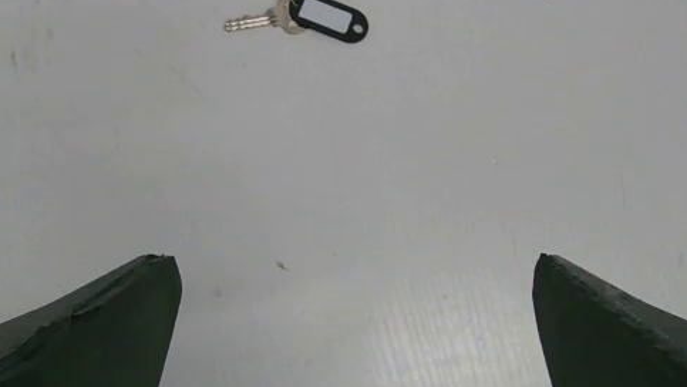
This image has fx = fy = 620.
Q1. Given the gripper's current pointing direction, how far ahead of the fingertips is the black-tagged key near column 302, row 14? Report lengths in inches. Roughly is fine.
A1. 9

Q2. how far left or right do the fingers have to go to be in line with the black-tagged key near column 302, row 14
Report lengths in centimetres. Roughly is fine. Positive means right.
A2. -3

